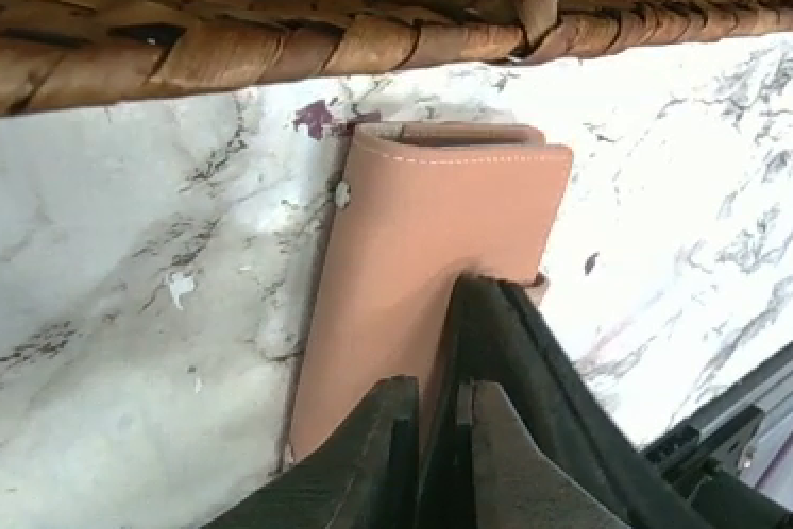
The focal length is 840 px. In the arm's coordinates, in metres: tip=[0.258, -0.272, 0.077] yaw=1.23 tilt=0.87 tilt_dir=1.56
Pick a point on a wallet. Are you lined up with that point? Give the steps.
Wallet: pixel (439, 202)
Going straight down, the gripper lands at: (230, 265)
Gap right in the picture: about 0.048 m
Gap up in the picture: about 0.003 m
Picture right, in the arm's axes = (cos(yaw), sin(yaw)) = (cos(1.23), sin(1.23)) = (0.334, 0.942)
Picture up, in the arm's axes = (-sin(yaw), cos(yaw)) = (-0.942, 0.334)
Move = gap right * picture right + gap up * picture up = 0.048 * (0.334, 0.942) + 0.003 * (-0.942, 0.334) = (0.013, 0.046) m
Target = tip + move = (0.258, -0.272) + (0.013, 0.046) = (0.271, -0.226) m
Distance to move = sqrt(0.013^2 + 0.046^2) = 0.048 m
Lined up (within 0.02 m)? 0.048 >= 0.02, so no
